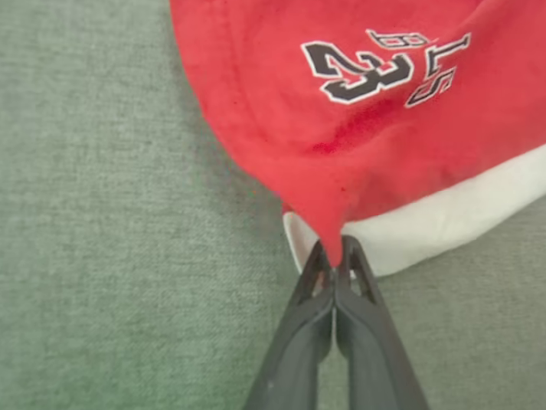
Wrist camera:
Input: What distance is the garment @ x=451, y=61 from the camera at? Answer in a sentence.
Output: I'd say 14.9 centimeters.
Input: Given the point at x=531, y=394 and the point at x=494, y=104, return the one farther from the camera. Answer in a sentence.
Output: The point at x=494, y=104 is the more distant one.
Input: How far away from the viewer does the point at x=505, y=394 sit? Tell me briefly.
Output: Roughly 11.5 centimeters from the viewpoint.
